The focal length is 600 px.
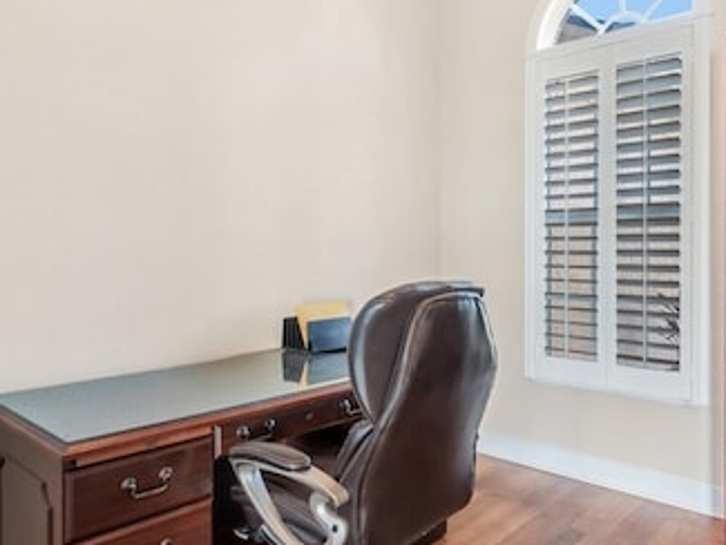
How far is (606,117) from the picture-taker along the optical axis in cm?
285

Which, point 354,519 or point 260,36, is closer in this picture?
point 354,519

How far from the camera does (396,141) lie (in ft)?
11.0

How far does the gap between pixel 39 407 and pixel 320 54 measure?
2004 mm

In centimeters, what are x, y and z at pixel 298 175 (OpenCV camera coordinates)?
(-29, -44, 283)

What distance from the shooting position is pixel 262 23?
106 inches

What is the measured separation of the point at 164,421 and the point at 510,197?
7.65 ft

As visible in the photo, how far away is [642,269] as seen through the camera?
8.94 feet

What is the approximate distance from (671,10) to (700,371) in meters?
1.67

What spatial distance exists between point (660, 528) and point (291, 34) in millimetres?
2711

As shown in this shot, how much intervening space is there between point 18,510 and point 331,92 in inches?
86.0

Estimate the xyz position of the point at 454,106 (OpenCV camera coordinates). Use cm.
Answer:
(56, -98, 358)

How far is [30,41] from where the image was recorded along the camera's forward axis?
201cm

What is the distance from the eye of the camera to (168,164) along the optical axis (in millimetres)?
2343

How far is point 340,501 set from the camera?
131 centimetres

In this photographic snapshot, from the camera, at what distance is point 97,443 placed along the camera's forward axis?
143cm

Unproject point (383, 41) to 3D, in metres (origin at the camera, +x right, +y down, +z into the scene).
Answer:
(0.12, -1.24, 3.31)

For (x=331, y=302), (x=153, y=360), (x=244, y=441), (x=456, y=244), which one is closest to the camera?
(x=244, y=441)

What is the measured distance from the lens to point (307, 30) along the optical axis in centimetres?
289

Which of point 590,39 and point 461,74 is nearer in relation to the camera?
point 590,39

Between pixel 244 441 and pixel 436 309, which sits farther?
pixel 244 441

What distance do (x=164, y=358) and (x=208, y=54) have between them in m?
1.22

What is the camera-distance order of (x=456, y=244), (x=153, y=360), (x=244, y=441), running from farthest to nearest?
(x=456, y=244)
(x=153, y=360)
(x=244, y=441)
